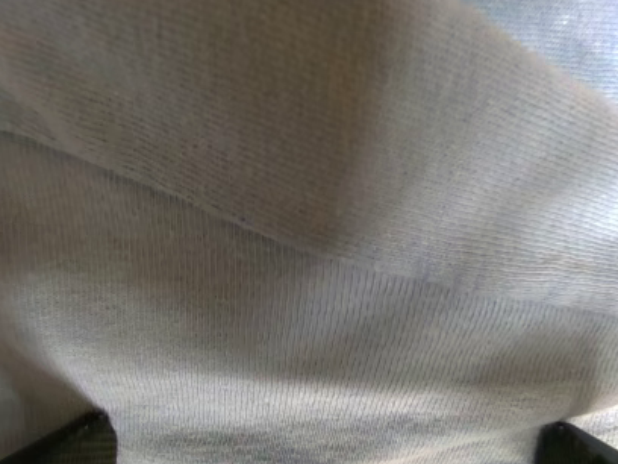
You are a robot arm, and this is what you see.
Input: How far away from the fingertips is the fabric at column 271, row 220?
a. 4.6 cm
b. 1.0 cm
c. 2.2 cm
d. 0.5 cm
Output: a.
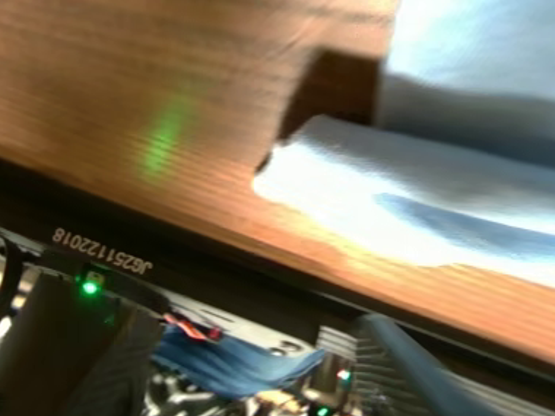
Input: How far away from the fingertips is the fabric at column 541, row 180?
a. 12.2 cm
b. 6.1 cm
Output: b.
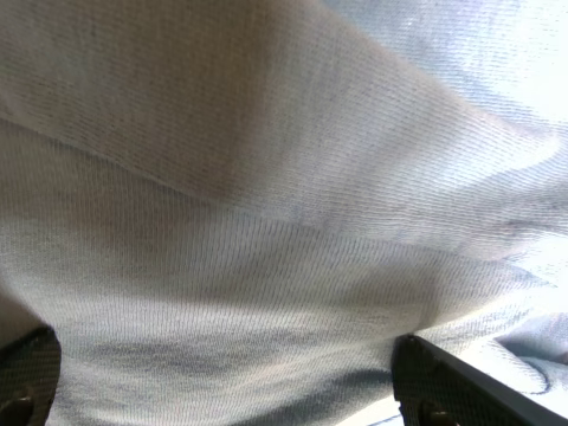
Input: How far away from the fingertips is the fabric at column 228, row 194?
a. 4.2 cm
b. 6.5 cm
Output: a.
